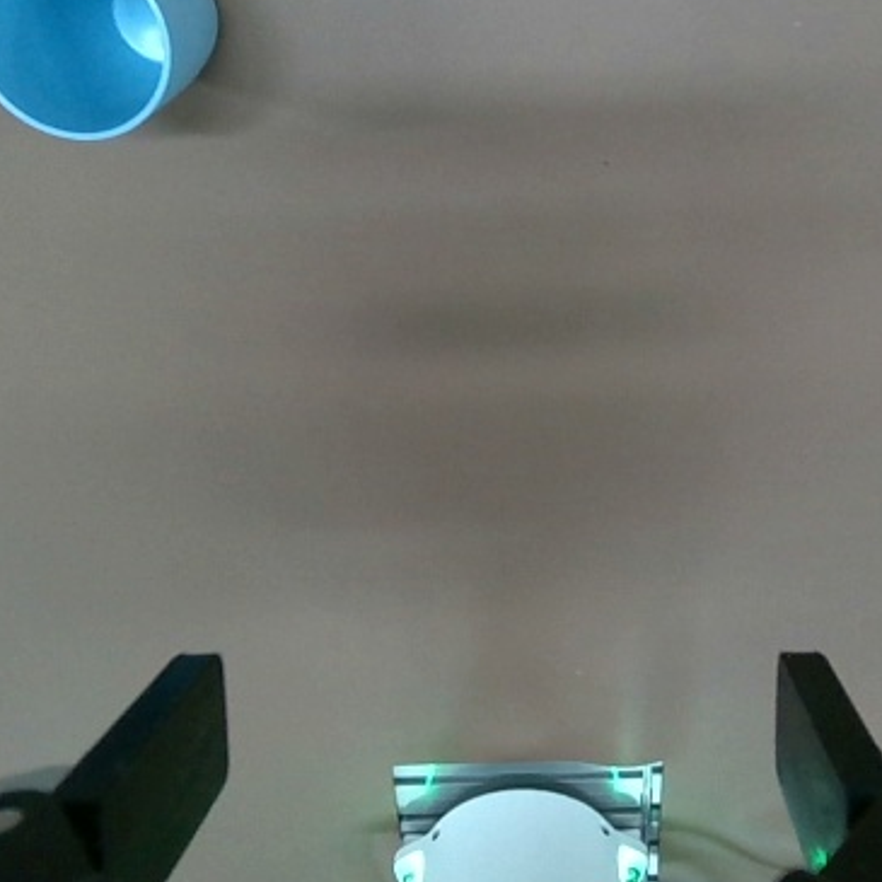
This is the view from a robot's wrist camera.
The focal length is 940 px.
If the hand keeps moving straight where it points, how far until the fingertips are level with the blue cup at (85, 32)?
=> To be level with the blue cup at (85, 32), the gripper must still advance 28.7 cm.
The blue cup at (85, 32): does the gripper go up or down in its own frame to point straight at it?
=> For pointing at the blue cup at (85, 32), the required vertical shift in the gripper frame is up.
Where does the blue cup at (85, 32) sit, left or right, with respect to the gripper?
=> The lateral correction needed for the blue cup at (85, 32) is to the left.
